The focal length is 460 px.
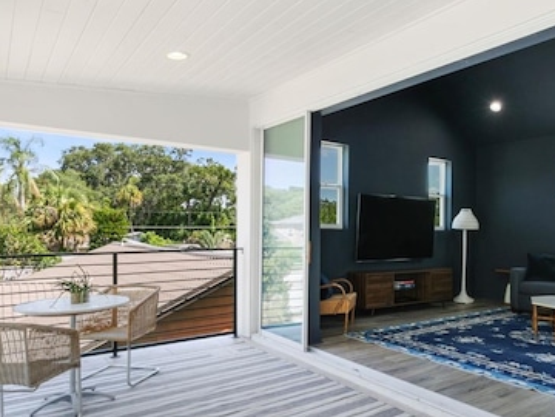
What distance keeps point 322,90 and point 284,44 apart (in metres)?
0.69

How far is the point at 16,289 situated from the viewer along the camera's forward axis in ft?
28.5

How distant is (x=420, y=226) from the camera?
6.82 m

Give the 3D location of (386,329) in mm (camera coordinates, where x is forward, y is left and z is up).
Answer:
(5295, -1312, -1455)

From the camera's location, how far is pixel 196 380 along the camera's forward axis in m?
3.68

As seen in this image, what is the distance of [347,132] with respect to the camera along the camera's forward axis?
6.32 m

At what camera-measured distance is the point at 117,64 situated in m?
3.95

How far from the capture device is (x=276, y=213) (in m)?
4.95

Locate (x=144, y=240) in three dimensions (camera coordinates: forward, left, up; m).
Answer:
(11.55, 3.23, -0.81)

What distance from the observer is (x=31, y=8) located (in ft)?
9.82

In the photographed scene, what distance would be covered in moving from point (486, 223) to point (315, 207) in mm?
4607

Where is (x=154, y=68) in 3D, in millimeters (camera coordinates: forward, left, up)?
(4084, 1023, 1175)

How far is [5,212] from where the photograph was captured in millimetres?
9939

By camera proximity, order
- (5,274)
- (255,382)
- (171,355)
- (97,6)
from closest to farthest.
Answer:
(97,6) → (255,382) → (171,355) → (5,274)

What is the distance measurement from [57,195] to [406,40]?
9.45 meters

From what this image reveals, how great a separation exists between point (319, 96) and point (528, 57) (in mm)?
3461

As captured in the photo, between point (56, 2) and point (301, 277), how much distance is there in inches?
118

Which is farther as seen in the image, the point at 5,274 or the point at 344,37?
the point at 5,274

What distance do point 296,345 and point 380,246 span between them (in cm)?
246

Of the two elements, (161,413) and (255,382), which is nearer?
(161,413)

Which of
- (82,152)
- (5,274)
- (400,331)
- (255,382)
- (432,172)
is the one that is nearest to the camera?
(255,382)

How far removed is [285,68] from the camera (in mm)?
4132

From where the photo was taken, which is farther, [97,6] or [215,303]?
[215,303]
